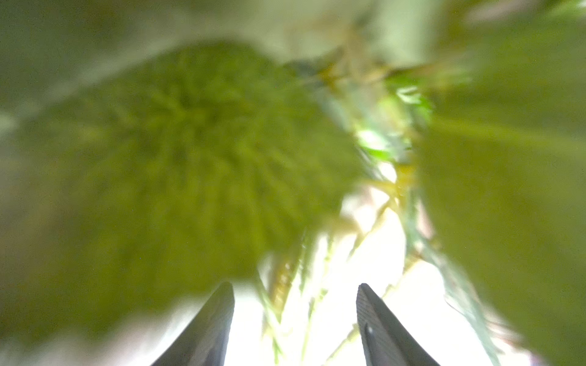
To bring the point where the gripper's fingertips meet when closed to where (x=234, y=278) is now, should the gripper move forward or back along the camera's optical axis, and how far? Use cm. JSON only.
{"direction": "forward", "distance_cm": 2.0}

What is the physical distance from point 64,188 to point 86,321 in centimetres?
5.0

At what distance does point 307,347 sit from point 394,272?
114 millimetres

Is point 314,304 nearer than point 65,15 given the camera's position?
No

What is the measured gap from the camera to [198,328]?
2.76 inches

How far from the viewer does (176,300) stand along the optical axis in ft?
0.323

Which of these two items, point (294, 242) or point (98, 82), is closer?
point (98, 82)

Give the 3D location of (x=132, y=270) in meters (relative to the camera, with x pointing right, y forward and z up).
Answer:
(-0.071, 0.090, -0.037)

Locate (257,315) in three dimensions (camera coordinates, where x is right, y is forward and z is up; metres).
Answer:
(-0.022, 0.121, -0.075)

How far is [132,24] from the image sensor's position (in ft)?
0.305

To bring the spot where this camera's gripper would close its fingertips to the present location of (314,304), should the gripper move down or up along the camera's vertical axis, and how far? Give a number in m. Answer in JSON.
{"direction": "down", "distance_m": 0.032}

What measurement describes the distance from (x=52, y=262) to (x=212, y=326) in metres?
0.064

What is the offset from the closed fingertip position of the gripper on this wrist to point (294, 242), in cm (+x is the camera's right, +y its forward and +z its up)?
(0.1, 4.5, 1.1)

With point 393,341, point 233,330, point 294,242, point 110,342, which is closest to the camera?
point 393,341

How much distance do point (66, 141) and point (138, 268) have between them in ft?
0.182

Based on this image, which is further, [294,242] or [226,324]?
[294,242]

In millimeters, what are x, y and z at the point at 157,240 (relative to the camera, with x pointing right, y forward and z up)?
(-64, 96, -26)

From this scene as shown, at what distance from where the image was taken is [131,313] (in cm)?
8.9

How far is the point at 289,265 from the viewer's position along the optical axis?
0.135m

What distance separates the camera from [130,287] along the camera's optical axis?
0.292ft

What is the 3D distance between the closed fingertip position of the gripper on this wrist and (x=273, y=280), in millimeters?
37

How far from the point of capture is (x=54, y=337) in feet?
0.250

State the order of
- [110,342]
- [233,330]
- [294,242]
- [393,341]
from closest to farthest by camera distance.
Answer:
[393,341] → [110,342] → [233,330] → [294,242]

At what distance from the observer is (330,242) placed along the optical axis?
15.7cm

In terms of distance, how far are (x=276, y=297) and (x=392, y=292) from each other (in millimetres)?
134

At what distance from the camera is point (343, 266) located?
0.538ft
